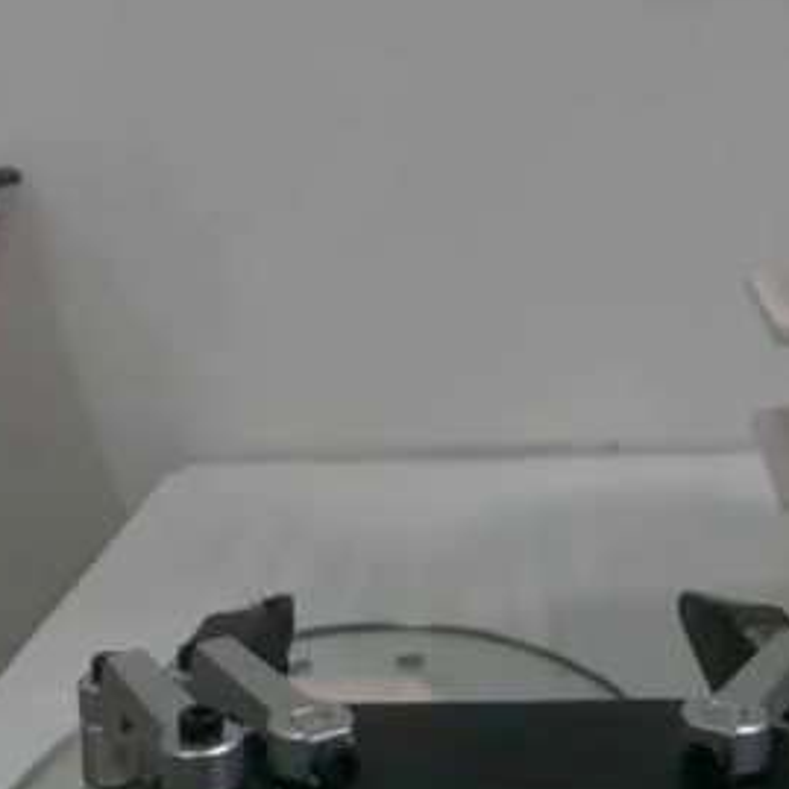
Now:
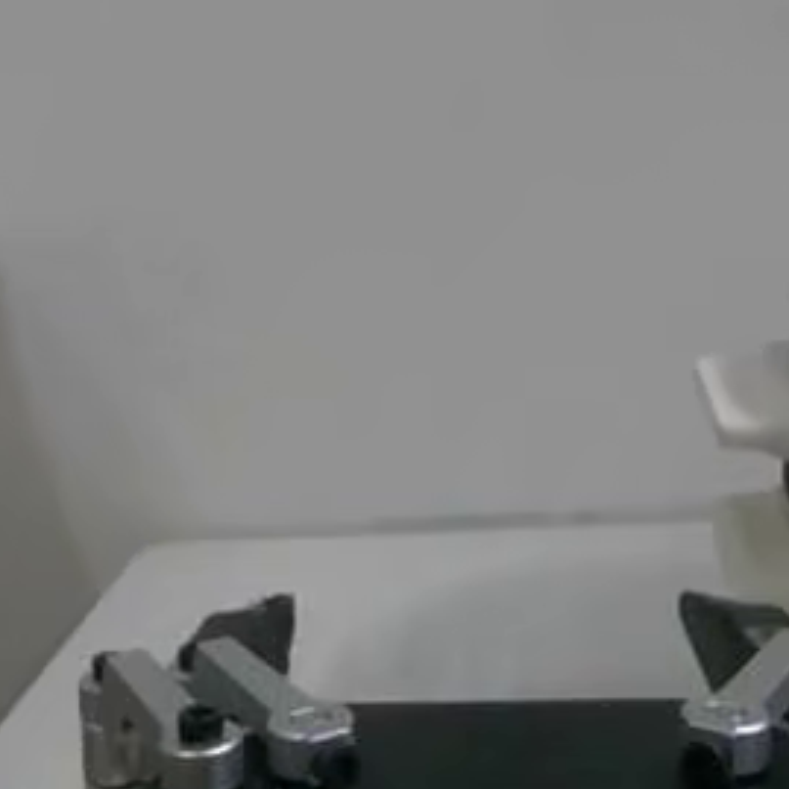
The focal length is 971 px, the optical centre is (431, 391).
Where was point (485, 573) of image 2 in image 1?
[514, 497]
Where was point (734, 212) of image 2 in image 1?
[776, 141]
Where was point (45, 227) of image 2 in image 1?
[81, 143]
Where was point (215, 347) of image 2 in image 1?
[249, 268]
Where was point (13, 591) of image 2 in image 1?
[44, 507]
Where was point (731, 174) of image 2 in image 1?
[775, 101]
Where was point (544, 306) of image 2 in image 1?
[580, 233]
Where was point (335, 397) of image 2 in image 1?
[368, 321]
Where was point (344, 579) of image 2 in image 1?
[374, 499]
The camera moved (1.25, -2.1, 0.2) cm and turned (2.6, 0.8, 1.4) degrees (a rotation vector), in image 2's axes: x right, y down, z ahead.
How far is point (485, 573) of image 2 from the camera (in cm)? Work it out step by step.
Match in image 1: (514, 497)
Lens distortion: small
Corrected for the turn = (514, 497) rotated by (-2.6, -0.8, -1.4) degrees = (504, 540)
Disparity in y = 540 - 573 = -33 px
Pixels from centre = 540 - 391 = 149 px
Depth = (focal length × move down - pixels from centre × move ahead) / disparity = (971 × (-2.1) - 149 × 0.2) / (-33) = (-2039.1 - 29.8) / (-33) = -2068.9 / (-33) = 62.7 cm
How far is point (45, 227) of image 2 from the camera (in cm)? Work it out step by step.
Match in image 1: (81, 143)
Lens distortion: small
Corrected for the turn = (81, 143) rotated by (-2.6, -0.8, -1.4) degrees = (64, 197)
Disparity in y = 197 - 227 = -30 px
Pixels from centre = 197 - 391 = -194 px
Depth = (focal length × move down - pixels from centre × move ahead) / disparity = (971 × (-2.1) - (-194) × 0.2) / (-30) = (-2039.1 - (-38.8)) / (-30) = -2000.3 / (-30) = 66.7 cm
